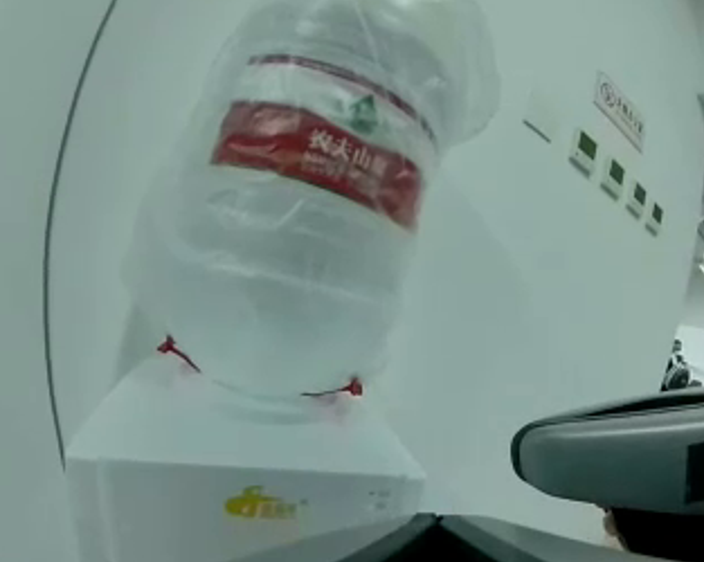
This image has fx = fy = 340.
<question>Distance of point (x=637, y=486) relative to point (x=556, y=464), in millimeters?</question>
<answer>28 millimeters</answer>
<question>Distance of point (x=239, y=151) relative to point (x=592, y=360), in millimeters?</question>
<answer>882 millimeters</answer>
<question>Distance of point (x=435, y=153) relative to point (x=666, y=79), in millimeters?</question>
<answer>1221 millimeters</answer>
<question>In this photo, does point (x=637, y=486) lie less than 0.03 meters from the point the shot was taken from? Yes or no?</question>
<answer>no</answer>
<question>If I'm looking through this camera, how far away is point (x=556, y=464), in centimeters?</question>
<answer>8.5 centimeters</answer>
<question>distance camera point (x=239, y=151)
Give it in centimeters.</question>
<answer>25.9 centimeters</answer>
